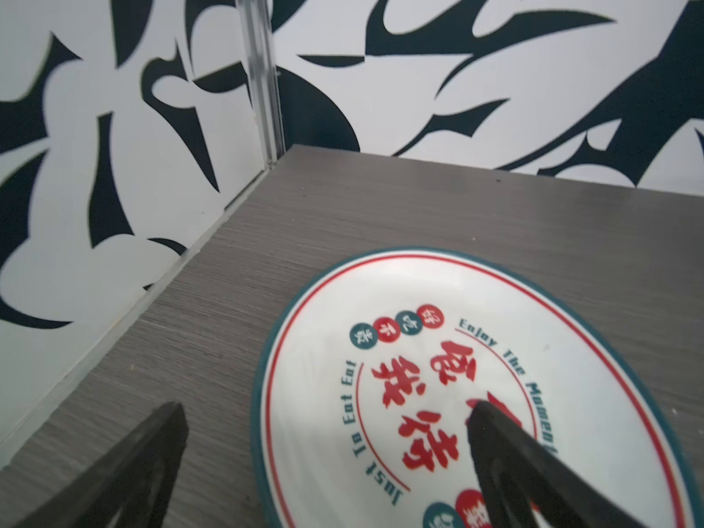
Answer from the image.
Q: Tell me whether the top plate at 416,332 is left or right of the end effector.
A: right
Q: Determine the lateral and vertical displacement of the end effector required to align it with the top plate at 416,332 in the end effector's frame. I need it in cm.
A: right by 6.2 and down by 4.0
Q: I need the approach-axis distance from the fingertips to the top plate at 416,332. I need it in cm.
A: 8.6
